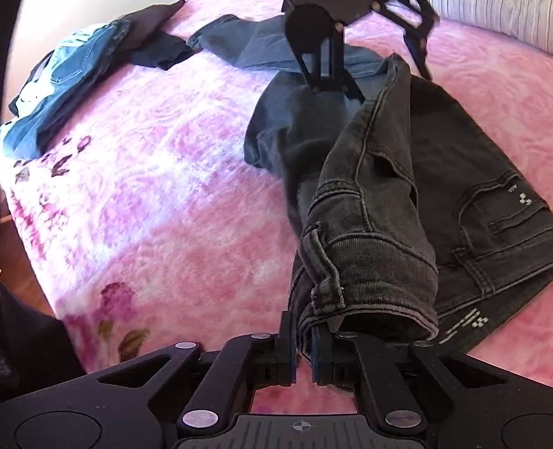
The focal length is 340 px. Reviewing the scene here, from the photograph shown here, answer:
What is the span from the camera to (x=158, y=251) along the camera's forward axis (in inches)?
15.12

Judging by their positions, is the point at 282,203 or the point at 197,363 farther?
the point at 282,203

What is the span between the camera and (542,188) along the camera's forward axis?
0.305 metres

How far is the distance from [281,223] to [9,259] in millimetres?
1512

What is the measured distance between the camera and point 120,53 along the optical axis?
772mm

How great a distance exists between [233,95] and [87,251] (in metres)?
0.339

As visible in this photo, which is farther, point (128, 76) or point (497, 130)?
point (128, 76)

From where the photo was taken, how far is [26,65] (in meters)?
1.257

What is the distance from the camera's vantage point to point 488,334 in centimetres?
22.8

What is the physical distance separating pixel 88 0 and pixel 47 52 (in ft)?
1.139

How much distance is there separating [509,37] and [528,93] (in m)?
0.205

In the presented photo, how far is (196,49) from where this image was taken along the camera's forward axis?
0.690 m

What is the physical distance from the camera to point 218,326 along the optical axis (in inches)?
12.35

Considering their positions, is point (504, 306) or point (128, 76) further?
point (128, 76)

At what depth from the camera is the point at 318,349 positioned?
0.098 m

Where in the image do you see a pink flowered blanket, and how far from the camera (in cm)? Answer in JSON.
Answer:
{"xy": [163, 204], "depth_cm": 42.8}

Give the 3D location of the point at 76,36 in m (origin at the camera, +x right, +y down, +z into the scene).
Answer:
(-0.542, -0.515, 0.707)

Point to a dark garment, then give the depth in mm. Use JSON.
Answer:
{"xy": [154, 38], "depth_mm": 788}

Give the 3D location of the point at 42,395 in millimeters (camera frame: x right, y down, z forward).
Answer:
(-52, 36, 55)
